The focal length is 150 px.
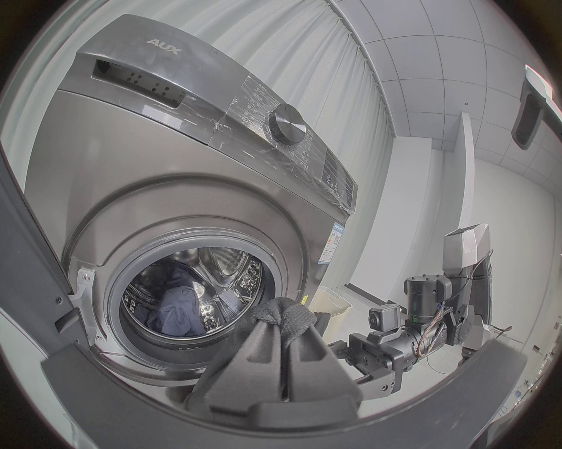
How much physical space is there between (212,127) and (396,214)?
100.56 inches

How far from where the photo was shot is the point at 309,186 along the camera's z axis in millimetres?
263

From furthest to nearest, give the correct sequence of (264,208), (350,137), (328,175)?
(350,137) > (328,175) > (264,208)

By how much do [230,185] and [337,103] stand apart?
1324 mm

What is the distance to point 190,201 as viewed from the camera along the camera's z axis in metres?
0.165

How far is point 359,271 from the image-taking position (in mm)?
2132

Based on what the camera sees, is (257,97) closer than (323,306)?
Yes

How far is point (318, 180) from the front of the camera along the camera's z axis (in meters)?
0.266

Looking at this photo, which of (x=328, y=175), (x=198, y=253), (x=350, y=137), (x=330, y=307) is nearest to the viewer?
(x=328, y=175)

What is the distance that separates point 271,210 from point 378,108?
234.3 centimetres

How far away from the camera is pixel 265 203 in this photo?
0.229m

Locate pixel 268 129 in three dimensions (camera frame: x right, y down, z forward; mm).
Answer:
(-17, -124, 180)

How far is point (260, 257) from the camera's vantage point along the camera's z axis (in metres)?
0.247

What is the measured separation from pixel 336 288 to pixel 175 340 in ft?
7.030

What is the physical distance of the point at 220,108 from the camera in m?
0.133

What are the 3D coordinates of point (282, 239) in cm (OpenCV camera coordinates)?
(0.4, 3.0, 27.8)

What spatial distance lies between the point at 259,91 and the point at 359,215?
6.059 ft

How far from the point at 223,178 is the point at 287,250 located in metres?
0.182

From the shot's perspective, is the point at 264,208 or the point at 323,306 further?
the point at 323,306

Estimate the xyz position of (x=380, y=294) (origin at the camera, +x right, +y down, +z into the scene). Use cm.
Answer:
(146.6, 105.3, 186.2)

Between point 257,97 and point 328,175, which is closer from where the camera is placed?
point 257,97

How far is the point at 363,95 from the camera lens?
1.203m

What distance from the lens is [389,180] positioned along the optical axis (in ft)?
6.856
